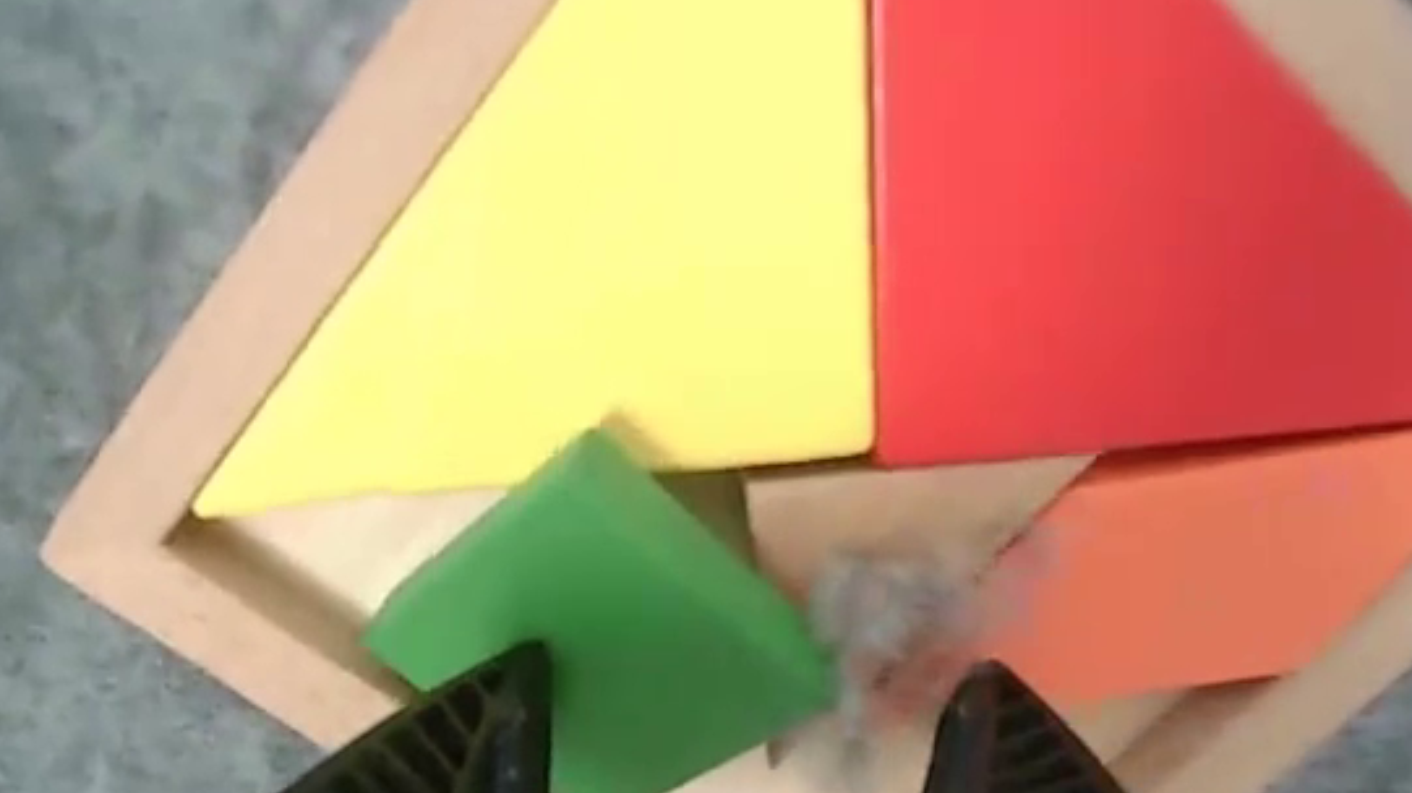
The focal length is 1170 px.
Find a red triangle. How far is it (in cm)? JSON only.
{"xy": [1141, 249], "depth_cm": 10.8}
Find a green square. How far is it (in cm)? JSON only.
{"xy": [685, 663], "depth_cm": 11.6}
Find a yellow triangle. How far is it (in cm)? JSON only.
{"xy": [632, 249], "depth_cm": 10.9}
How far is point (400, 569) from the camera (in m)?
0.13
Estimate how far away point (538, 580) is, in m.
0.11
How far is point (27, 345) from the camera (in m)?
0.12
